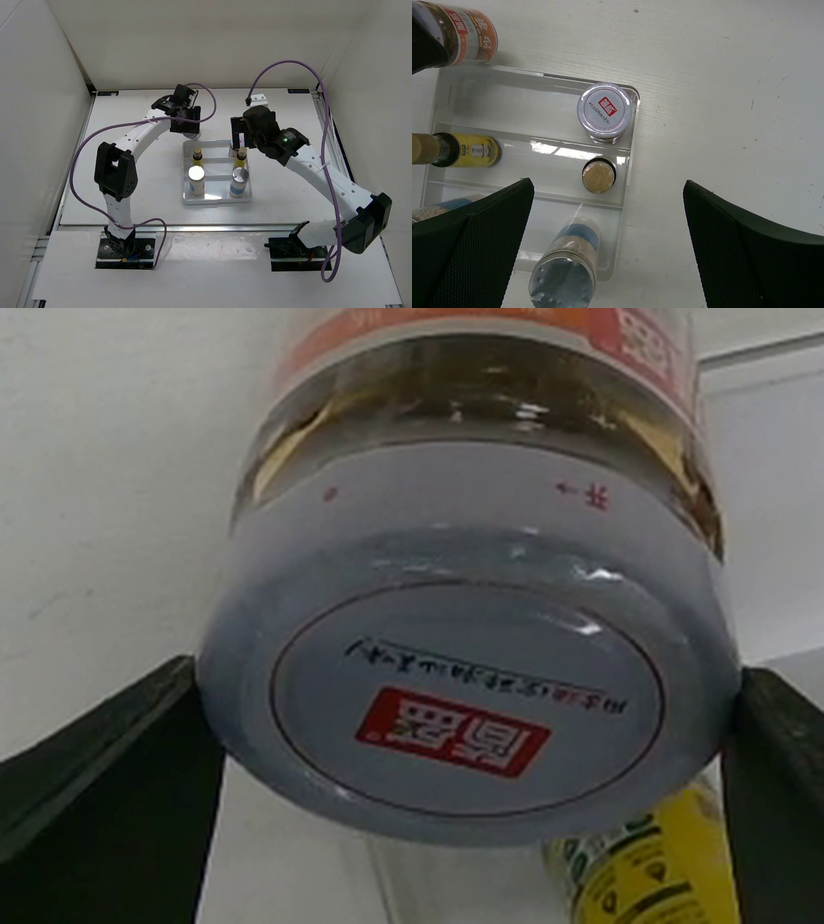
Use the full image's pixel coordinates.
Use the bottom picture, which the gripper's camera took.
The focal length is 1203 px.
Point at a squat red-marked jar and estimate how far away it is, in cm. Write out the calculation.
Position in the image: (493, 364)
Endpoints: (263, 416), (723, 531)
Span in pixels = √((723 − 263)² + (531 − 416)²) = 474 px
Physical span ≈ 5.5 cm
Distance = focal length × physical span / span in pixels = 1203 × 5.5 / 474 = 14.0 cm
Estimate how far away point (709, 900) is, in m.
0.23
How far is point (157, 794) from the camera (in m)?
0.12
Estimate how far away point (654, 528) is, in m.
0.12
